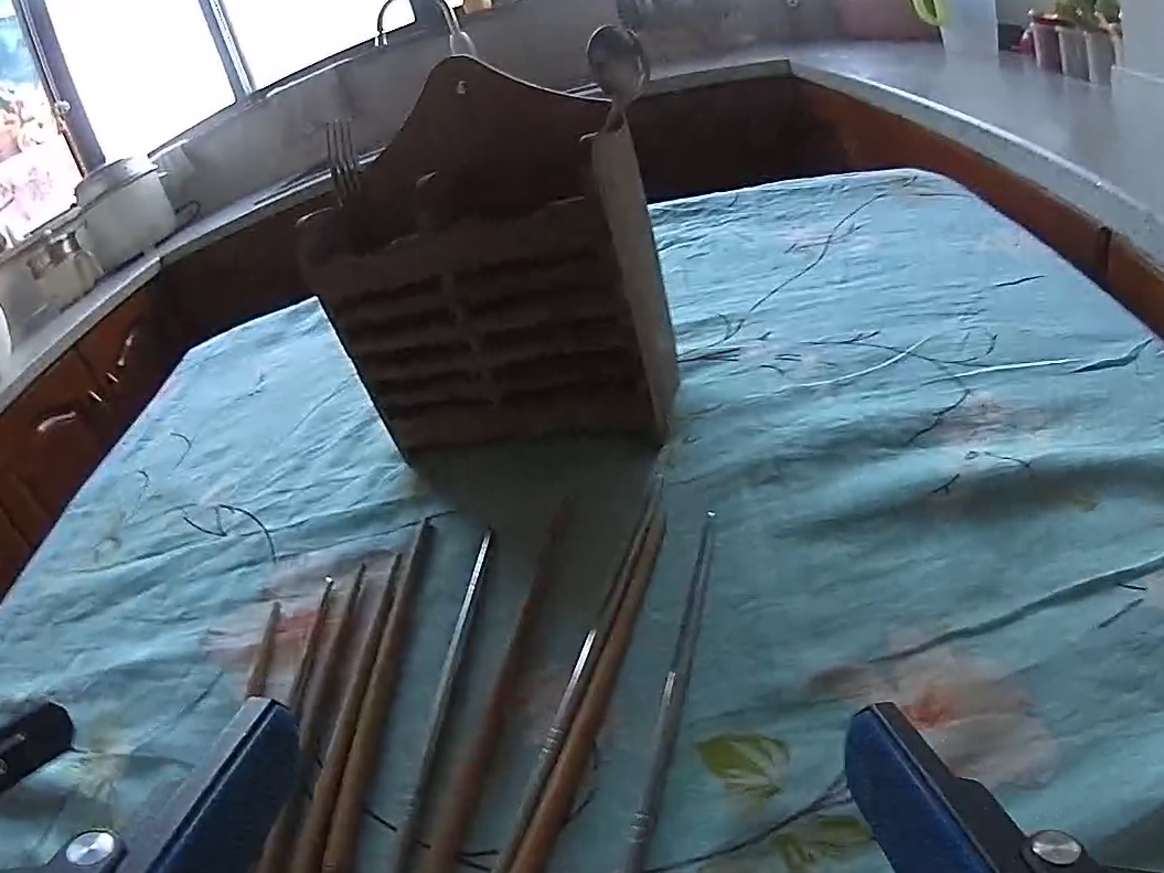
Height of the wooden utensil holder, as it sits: 16cm
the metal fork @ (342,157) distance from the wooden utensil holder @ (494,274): 12cm
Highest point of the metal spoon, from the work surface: 17cm
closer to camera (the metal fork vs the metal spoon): the metal spoon
